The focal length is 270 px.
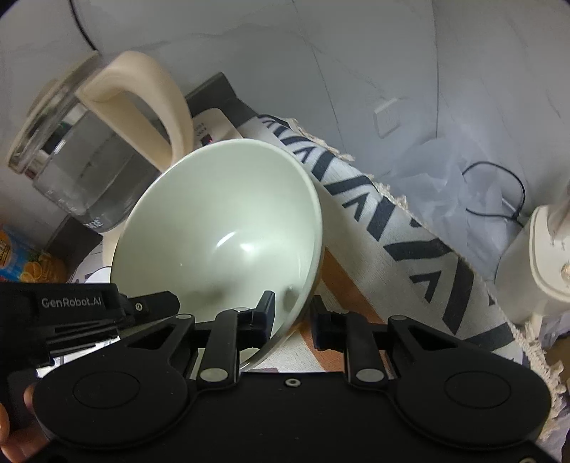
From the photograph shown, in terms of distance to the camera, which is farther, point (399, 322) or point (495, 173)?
point (495, 173)

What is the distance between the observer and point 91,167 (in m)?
0.181

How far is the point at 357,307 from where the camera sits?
0.165 m

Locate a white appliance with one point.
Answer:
(537, 263)

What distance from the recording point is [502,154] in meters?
0.555

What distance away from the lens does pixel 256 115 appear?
0.324 m

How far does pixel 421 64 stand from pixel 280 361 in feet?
2.400

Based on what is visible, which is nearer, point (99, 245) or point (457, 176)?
point (99, 245)

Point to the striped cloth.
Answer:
(392, 232)

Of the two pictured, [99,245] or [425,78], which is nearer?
[99,245]

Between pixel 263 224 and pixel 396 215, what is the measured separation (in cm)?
9.6

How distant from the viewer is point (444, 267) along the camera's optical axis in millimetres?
155

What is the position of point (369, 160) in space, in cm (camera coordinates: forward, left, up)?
(68.7, -21.0, 20.4)

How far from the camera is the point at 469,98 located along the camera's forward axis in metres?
0.542

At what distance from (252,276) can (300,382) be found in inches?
4.89

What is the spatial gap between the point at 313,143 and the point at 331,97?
30.7 centimetres

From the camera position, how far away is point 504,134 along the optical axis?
0.507 meters

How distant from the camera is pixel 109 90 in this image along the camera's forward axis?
14.9 centimetres

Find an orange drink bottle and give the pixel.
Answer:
(24, 260)

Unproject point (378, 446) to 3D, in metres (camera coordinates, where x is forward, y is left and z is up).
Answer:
(0.035, -0.016, -0.038)
